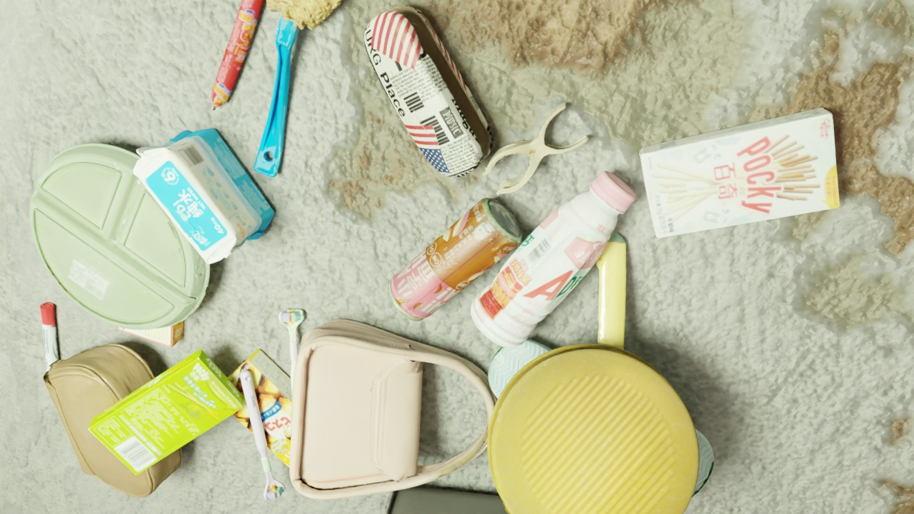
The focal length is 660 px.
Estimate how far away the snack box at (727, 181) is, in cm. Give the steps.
Edges: (645, 190), (835, 157)
Actual span ≈ 17.3 cm
Apparent span = √((835 - 645)² + (190 - 157)²) = 193 px
Distance = focal length · actual span / apparent span = 660 · 17.3 / 193 = 59.2 cm
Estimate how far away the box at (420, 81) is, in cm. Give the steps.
Edges: (383, 11), (473, 169)
Actual span ≈ 16.6 cm
Apparent span = √((473 - 383)² + (169 - 11)²) = 182 px
Distance = focal length · actual span / apparent span = 660 · 16.6 / 182 = 60.2 cm
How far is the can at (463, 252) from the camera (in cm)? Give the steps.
Edges: (399, 309), (512, 212)
Actual span ≈ 15.2 cm
Apparent span = √((512 - 399)² + (309 - 212)²) = 149 px
Distance = focal length · actual span / apparent span = 660 · 15.2 / 149 = 67.3 cm
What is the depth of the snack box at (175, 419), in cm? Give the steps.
Edges: (109, 450), (225, 375)
Actual span ≈ 16.5 cm
Apparent span = √((225 - 109)² + (450 - 375)²) = 138 px
Distance = focal length · actual span / apparent span = 660 · 16.5 / 138 = 78.9 cm
